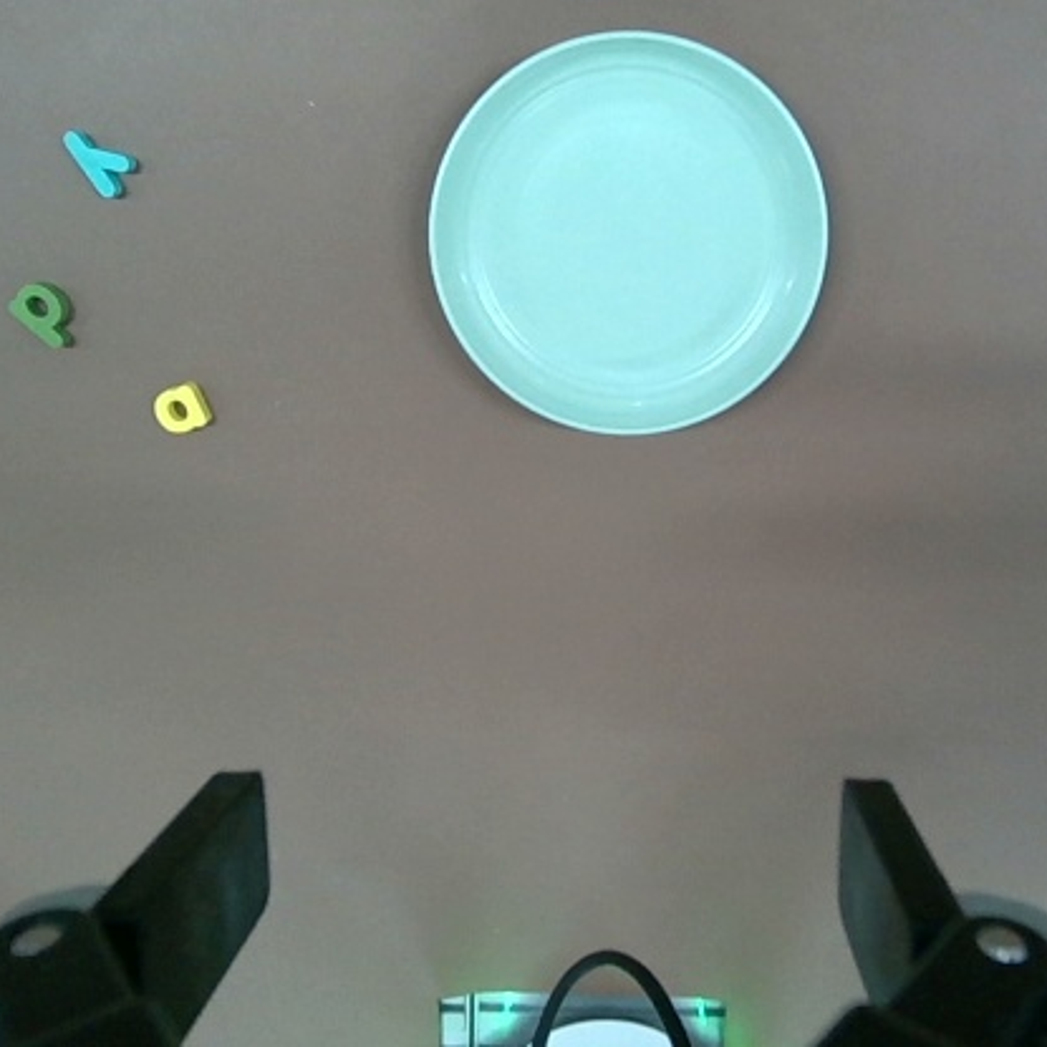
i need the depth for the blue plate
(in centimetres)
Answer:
Approximately 50.2 cm
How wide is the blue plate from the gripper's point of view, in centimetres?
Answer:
Approximately 19.7 cm
